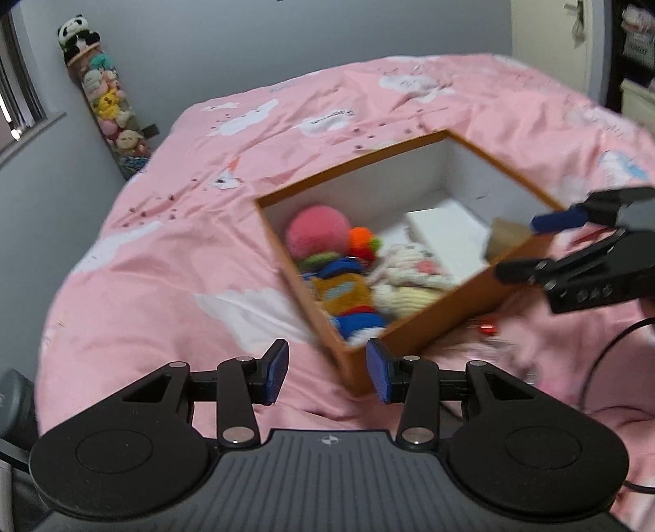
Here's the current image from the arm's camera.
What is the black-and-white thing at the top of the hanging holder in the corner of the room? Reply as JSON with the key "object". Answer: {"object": "panda plush toy"}
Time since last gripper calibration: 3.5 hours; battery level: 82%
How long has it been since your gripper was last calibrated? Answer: 3.5 hours
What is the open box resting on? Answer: The open box is resting on the bed.
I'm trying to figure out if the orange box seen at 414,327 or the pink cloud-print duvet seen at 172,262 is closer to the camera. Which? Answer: The orange box.
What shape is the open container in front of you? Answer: Rectangular
